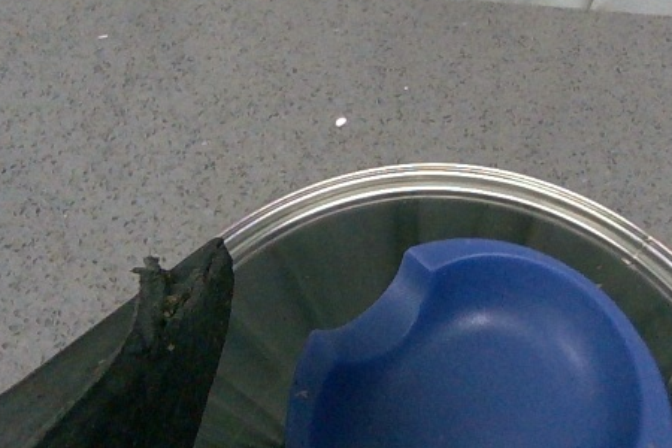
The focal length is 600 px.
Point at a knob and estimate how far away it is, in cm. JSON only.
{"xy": [483, 371], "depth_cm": 10.0}
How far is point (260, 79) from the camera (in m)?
0.33
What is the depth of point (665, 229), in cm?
28.2
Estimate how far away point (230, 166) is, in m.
0.29
